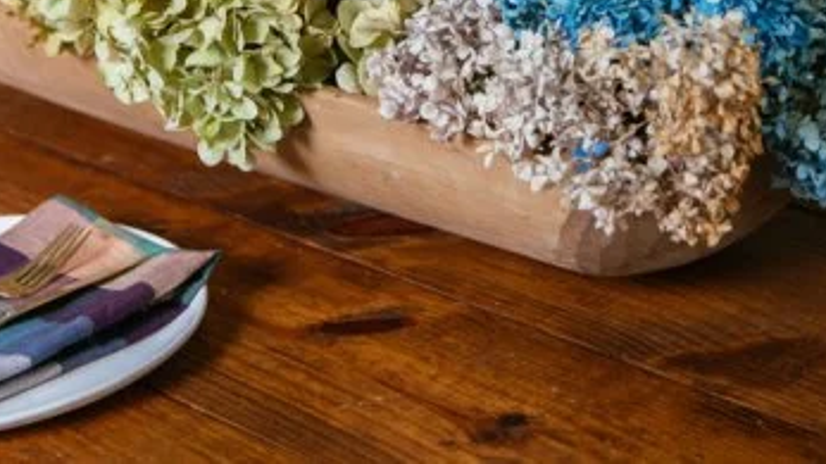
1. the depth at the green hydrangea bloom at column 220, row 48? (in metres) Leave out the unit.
1.50
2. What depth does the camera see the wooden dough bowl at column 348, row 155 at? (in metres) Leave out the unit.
1.53
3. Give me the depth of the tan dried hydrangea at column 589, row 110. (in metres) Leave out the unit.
1.38
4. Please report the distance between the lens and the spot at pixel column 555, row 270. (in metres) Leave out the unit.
1.51
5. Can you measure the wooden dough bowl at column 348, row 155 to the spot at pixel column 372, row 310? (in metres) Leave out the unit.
0.10
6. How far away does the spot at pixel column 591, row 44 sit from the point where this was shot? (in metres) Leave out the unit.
1.38
